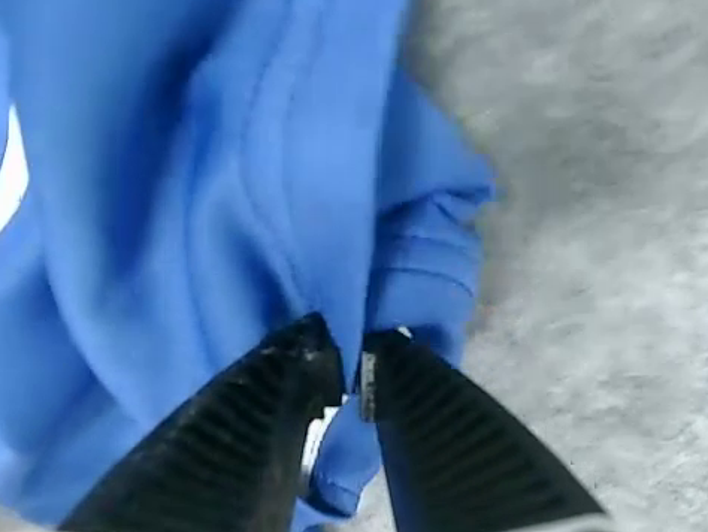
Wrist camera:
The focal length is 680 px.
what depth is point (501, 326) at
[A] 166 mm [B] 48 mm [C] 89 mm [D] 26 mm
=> A
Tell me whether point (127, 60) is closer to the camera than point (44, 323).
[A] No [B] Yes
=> B
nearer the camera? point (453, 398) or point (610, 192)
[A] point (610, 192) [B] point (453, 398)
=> B
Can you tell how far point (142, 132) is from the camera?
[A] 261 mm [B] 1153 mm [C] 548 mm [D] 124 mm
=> D
